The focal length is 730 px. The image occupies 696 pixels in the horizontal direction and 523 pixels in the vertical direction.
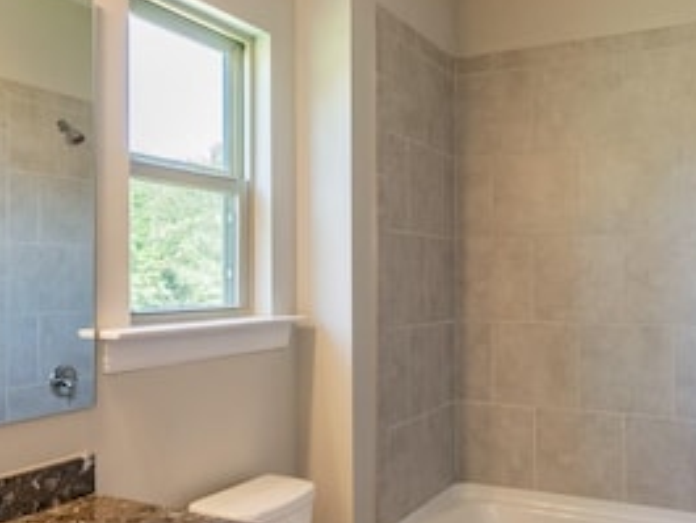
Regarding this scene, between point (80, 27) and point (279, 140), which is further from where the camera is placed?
point (279, 140)

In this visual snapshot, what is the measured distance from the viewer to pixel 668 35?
8.87 ft

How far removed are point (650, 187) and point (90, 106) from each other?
79.7 inches

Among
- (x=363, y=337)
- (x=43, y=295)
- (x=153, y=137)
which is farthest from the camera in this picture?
(x=363, y=337)

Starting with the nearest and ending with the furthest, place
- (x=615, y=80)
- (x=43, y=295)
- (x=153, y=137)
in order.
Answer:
(x=43, y=295) < (x=153, y=137) < (x=615, y=80)

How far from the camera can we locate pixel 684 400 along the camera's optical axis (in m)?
2.68

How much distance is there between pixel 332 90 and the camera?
233 centimetres

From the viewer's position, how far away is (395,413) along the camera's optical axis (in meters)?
2.54

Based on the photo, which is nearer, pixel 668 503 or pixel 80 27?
pixel 80 27

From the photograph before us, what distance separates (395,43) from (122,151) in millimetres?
1209

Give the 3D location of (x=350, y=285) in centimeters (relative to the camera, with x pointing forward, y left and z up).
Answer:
(228, -1, -8)

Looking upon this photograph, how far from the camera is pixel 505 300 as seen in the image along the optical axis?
298cm

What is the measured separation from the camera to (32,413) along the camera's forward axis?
59.5 inches

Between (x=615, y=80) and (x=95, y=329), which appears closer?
(x=95, y=329)

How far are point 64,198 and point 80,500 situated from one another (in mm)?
655

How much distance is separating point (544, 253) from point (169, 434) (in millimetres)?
1694

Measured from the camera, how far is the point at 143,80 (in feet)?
6.37

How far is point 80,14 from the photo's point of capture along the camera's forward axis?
162 centimetres

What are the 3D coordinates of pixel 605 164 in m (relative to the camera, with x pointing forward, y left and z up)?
(2.81, -0.99, 0.37)

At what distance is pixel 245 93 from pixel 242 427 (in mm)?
1022

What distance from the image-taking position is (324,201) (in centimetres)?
233

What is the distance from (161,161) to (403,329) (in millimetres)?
1064

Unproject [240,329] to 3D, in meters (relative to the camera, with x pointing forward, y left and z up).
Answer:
(2.05, 0.30, -0.19)
